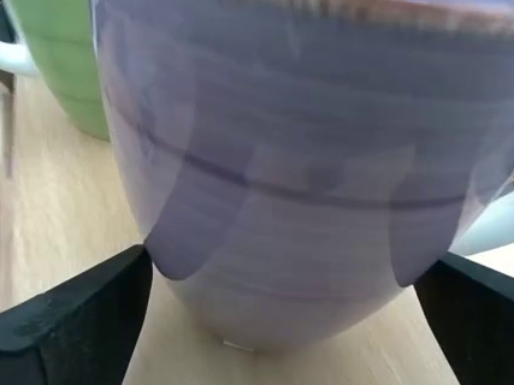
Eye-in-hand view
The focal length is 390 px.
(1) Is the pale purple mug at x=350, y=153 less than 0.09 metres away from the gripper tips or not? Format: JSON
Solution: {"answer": true}
